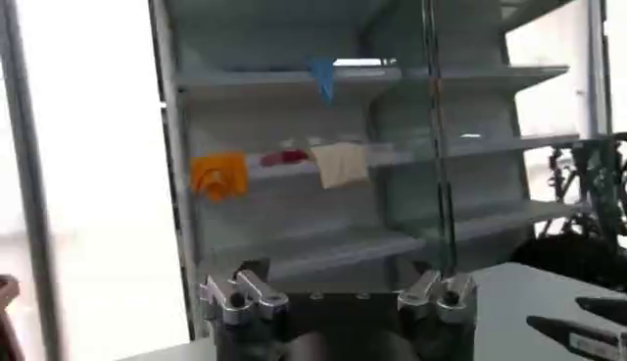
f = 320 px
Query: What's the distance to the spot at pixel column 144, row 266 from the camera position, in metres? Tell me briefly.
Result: 1.57 m or so.
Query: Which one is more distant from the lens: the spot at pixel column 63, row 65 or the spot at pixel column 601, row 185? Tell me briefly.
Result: The spot at pixel column 601, row 185, by depth.
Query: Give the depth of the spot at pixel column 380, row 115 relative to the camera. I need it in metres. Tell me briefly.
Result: Looks like 1.55 m.
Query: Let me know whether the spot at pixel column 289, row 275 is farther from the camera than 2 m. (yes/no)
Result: No.
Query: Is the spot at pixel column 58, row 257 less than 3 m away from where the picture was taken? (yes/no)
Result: Yes.
